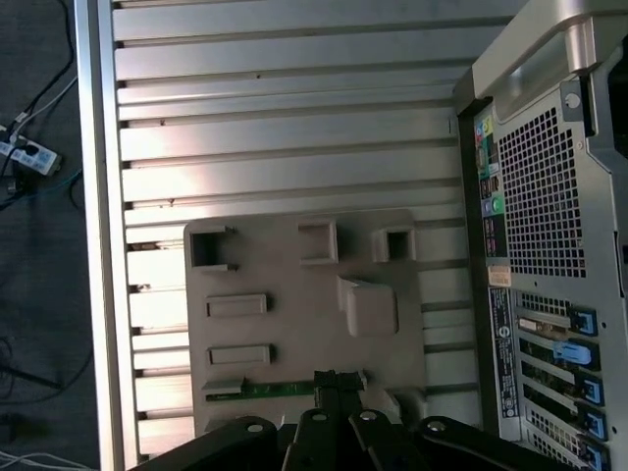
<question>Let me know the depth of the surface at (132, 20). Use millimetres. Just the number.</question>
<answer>377</answer>
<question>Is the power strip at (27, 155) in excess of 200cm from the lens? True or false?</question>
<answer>False.</answer>
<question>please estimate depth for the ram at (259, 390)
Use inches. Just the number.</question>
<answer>13.7</answer>
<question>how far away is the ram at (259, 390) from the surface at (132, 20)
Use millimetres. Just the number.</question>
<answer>374</answer>
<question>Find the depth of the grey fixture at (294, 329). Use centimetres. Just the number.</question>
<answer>36.2</answer>
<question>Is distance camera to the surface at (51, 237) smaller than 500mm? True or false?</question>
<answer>False.</answer>
